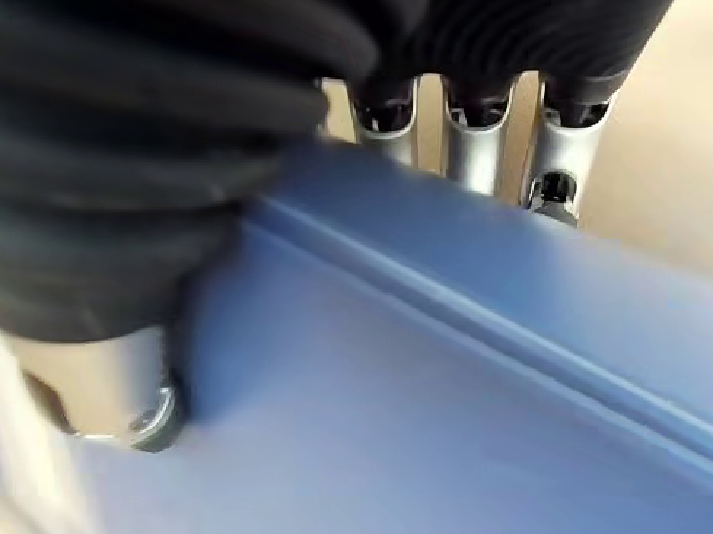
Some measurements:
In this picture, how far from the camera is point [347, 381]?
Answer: Close to 82 mm.
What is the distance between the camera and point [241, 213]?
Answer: Around 80 mm.
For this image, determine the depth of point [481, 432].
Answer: Point [481, 432] sits about 70 mm away.
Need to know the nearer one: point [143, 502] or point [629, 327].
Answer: Point [629, 327] is nearer the lens.
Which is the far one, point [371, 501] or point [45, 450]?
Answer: Point [45, 450] is further away.
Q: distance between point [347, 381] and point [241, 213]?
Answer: Roughly 35 mm in a straight line.
